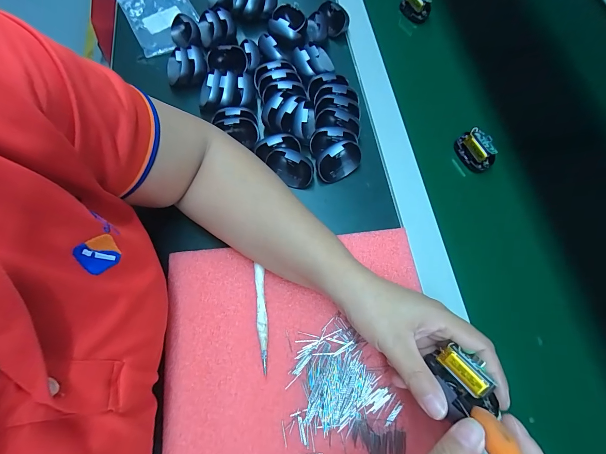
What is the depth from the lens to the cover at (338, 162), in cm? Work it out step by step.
Edges: (317, 172), (360, 149)
Actual span across the line of sight ≈ 6.0 cm
Apparent span = sqrt((360 - 317)^2 + (172 - 149)^2) = 49 px
Focal length ≈ 300 px
Distance = focal length * actual span / apparent span = 300 * 6.0 / 49 = 36.7 cm
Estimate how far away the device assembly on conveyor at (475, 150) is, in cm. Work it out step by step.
Edges: (463, 133), (490, 167)
Actual span across the line of sight ≈ 5.5 cm
Apparent span = sqrt((490 - 463)^2 + (167 - 133)^2) = 43 px
Distance = focal length * actual span / apparent span = 300 * 5.5 / 43 = 38.4 cm
